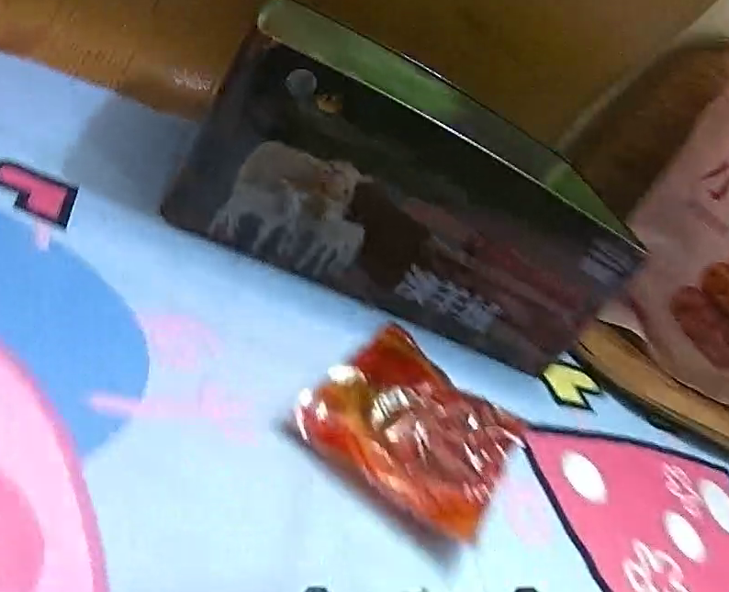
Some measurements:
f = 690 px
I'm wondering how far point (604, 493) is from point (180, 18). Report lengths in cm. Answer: The segment joining point (180, 18) and point (604, 493) has a length of 32.6 centimetres.
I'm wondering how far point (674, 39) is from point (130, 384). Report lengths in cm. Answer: The segment joining point (130, 384) and point (674, 39) has a length of 39.0 centimetres.
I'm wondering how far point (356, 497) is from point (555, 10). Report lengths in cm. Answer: The segment joining point (555, 10) and point (356, 497) has a length of 30.4 centimetres.
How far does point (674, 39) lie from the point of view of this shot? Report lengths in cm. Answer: The distance between the lens and point (674, 39) is 39.5 centimetres.
